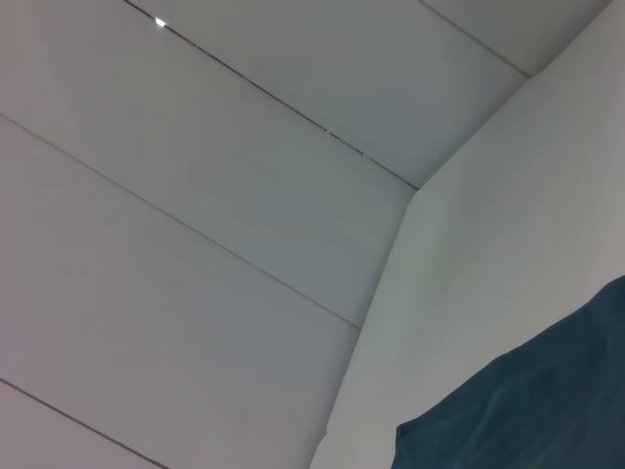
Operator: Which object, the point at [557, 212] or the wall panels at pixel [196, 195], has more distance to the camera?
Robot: the wall panels at pixel [196, 195]
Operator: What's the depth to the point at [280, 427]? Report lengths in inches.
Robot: 39.1 inches
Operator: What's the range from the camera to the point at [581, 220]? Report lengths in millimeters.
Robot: 602 millimeters
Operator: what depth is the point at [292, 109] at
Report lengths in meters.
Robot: 1.259 meters
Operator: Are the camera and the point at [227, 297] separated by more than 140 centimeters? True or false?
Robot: false
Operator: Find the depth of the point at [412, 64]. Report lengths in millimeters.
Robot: 1081 millimeters
